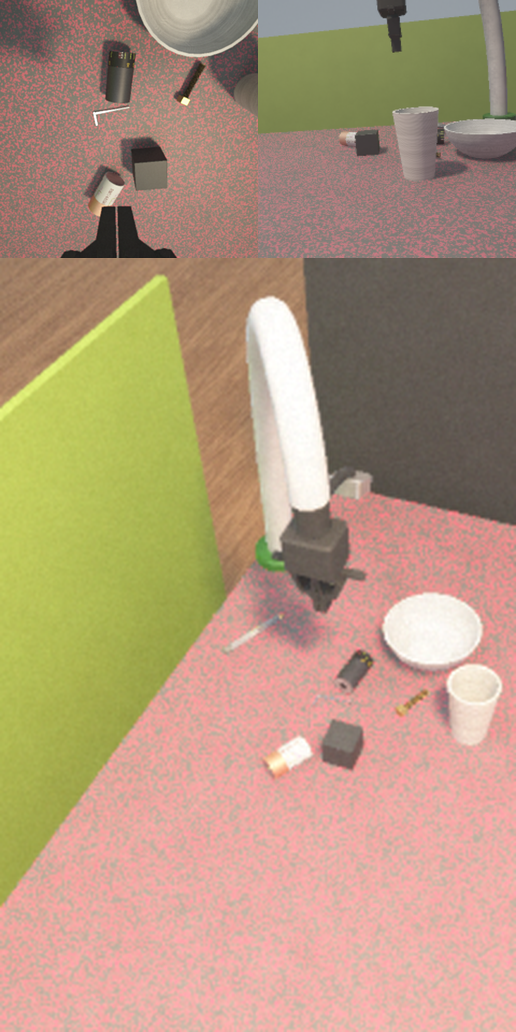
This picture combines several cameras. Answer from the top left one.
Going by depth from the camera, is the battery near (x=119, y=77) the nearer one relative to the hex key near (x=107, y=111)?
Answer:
Yes
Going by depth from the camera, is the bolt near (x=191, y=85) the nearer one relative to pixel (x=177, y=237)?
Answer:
Yes
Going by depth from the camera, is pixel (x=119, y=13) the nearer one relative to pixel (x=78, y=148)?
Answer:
Yes
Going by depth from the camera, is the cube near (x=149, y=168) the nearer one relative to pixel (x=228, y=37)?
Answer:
No
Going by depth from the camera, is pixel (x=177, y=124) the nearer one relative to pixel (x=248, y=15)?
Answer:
No
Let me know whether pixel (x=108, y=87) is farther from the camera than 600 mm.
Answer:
No
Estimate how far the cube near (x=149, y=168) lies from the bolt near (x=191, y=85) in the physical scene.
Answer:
124 mm
